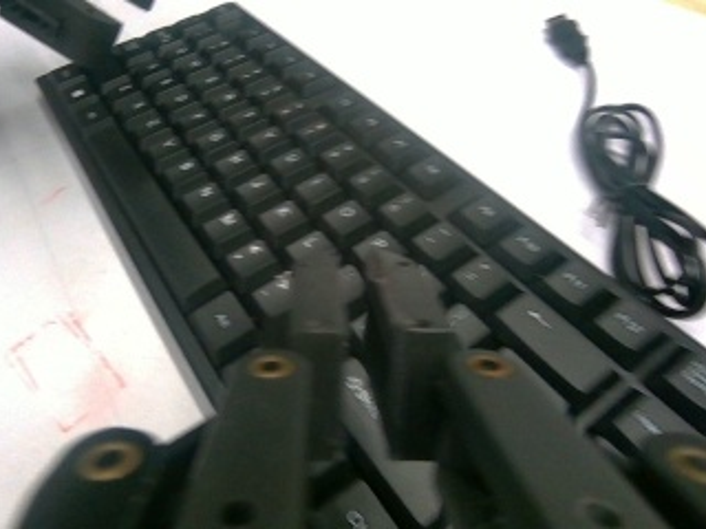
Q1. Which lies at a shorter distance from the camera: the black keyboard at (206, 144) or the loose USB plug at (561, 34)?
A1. black keyboard

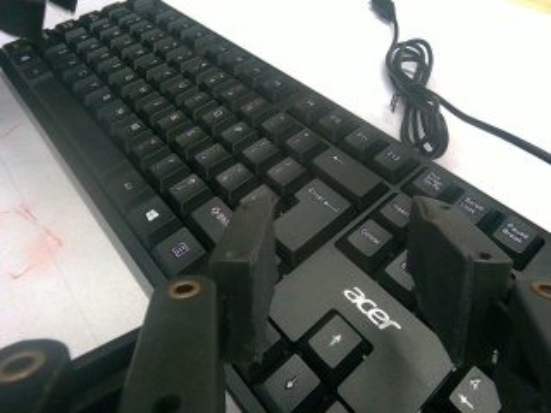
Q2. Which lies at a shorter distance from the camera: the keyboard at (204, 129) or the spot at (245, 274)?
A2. spot at (245, 274)

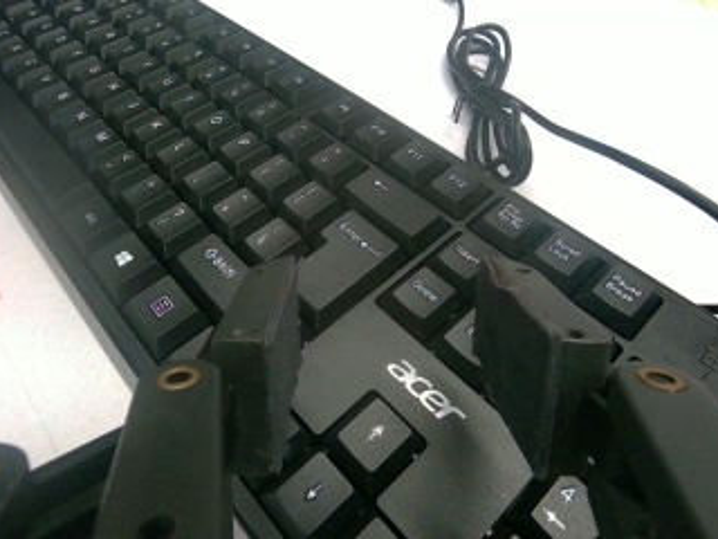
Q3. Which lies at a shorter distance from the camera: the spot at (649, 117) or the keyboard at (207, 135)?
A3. keyboard at (207, 135)

